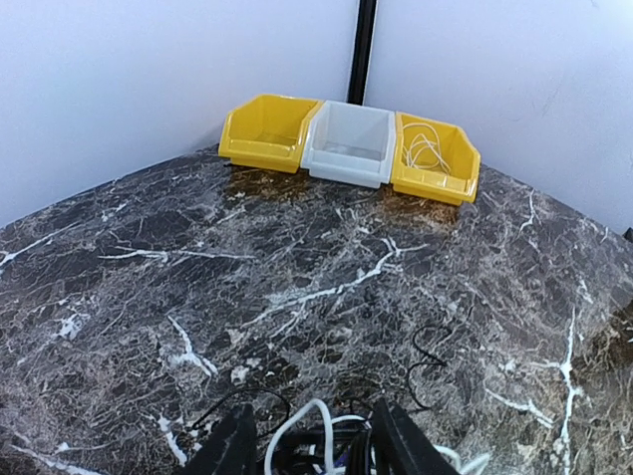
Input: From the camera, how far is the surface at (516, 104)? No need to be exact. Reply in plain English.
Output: Estimated at 584 mm.
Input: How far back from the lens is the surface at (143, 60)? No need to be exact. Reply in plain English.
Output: Somewhere near 418 mm.
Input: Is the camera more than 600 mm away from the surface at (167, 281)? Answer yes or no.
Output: no
